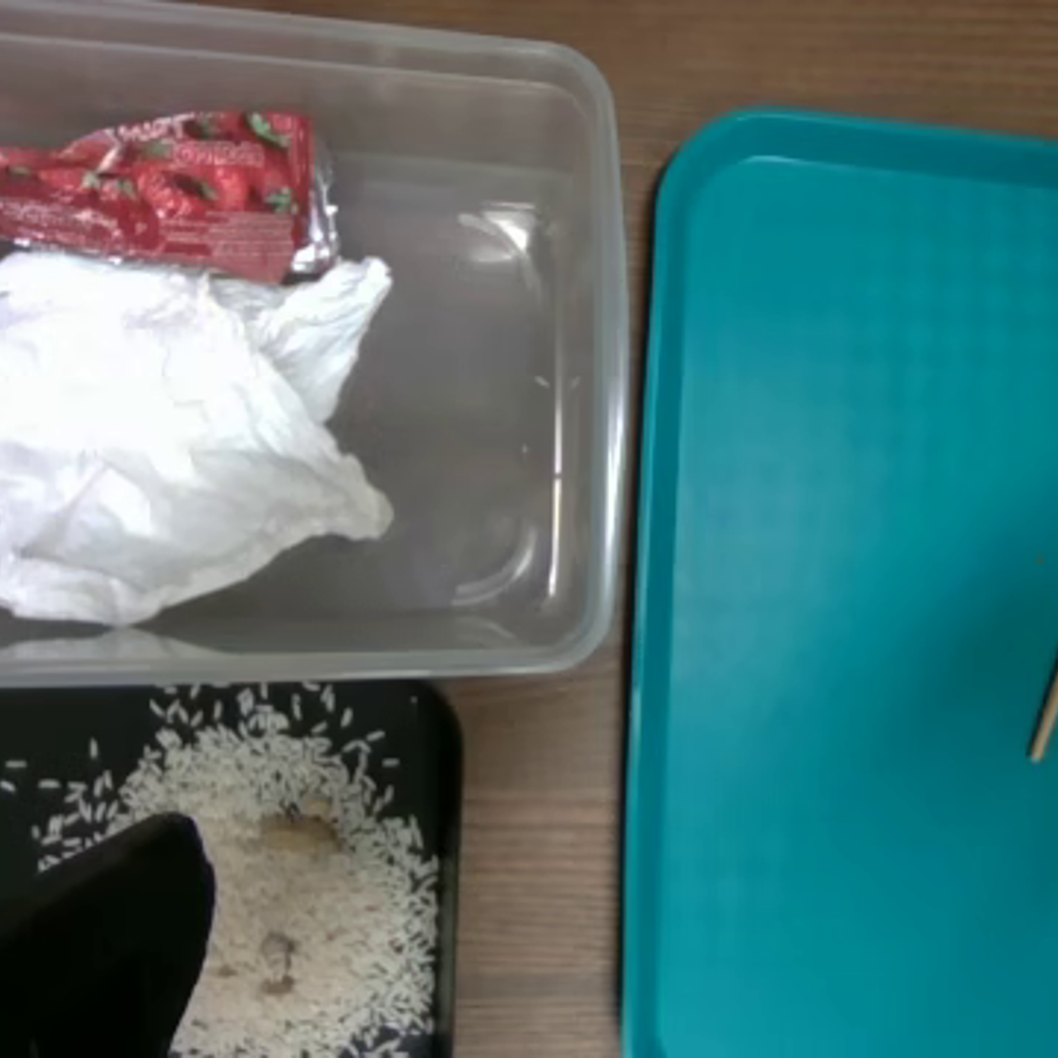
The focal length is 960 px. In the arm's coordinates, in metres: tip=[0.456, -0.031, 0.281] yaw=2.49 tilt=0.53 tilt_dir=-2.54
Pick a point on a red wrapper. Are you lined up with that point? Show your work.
Red wrapper: at (186, 189)
Spot straight below the gripper: (543, 669)
Gap right in the image ≈ -0.121 m
Gap up in the image ≈ 0.158 m
Image right, in the arm's axes = (cos(yaw), sin(yaw)) = (cos(2.49), sin(2.49)) = (-0.795, 0.606)
Image up, in the arm's axes = (-sin(yaw), cos(yaw)) = (-0.606, -0.795)
Move = gap right × image right + gap up × image up = -0.121 × (-0.795, 0.606) + 0.158 × (-0.606, -0.795) = (0.000, -0.199) m
Goal = tip + move = (0.456, -0.031) + (0.000, -0.199) = (0.456, -0.230) m
Distance to move = √(0.000² + (-0.199)²) = 0.199 m
Lined up (within 0.02 m)? 0.199 ≥ 0.02, so no
